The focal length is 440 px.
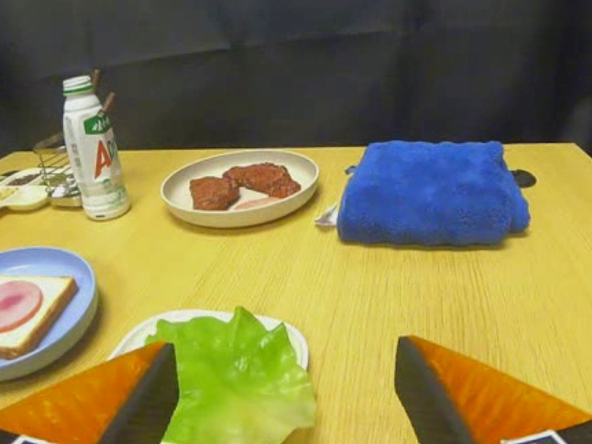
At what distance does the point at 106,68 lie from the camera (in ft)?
2.60

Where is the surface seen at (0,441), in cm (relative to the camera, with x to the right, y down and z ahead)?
(-6.3, 6.0, 6.8)

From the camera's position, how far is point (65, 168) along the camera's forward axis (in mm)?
587

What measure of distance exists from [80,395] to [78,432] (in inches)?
0.83

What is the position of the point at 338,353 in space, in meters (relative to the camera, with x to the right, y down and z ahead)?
(0.031, 0.109, 0.304)

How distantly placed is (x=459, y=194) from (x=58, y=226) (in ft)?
1.62

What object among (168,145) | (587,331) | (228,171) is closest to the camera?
(587,331)

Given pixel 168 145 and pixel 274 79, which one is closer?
pixel 274 79

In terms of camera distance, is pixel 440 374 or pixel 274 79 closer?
pixel 440 374

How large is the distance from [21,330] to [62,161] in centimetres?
37.0

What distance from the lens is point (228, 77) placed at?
780mm

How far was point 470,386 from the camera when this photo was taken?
112 millimetres

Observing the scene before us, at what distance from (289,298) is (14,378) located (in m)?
0.24

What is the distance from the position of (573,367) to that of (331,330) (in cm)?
18.6

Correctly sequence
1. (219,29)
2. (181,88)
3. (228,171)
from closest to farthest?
1. (228,171)
2. (219,29)
3. (181,88)

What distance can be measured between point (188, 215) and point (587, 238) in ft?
1.45

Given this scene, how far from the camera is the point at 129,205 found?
0.58 meters

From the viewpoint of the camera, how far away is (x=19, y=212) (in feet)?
1.90

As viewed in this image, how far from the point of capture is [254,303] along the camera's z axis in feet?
1.23

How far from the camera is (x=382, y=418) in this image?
0.24 metres

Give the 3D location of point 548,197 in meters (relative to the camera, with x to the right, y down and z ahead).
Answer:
(0.311, -0.024, 0.481)

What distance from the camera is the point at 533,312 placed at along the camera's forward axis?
1.021ft

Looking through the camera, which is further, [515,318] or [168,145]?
[168,145]
